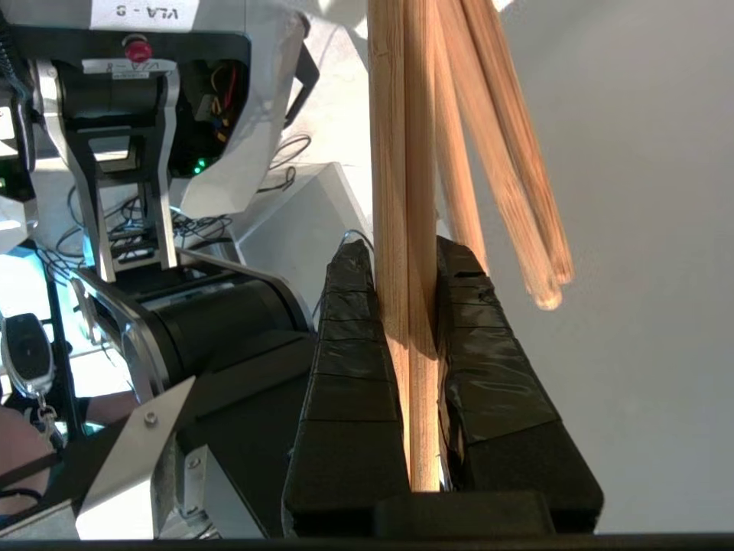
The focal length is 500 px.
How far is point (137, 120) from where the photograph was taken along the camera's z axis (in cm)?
65.5

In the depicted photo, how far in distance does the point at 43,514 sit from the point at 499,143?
37.1 centimetres

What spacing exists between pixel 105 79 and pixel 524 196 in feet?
1.985

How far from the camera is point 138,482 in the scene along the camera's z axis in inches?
13.91

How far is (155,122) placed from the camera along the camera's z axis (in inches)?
26.21

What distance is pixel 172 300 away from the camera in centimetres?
52.6

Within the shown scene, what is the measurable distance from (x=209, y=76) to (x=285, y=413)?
0.497 metres

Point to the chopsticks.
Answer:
[410, 230]

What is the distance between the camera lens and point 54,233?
1211 mm

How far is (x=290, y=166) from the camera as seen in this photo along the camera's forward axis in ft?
4.607

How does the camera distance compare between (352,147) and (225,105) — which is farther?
(352,147)

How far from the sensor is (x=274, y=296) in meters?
0.537

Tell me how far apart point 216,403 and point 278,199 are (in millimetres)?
1208

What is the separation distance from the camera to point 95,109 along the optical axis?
613 mm

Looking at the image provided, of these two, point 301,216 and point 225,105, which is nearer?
point 225,105

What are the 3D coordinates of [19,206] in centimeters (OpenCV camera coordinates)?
(-47.5, -9.5, 66.1)

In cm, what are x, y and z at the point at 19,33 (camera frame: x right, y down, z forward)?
(-31.5, -21.9, 44.0)
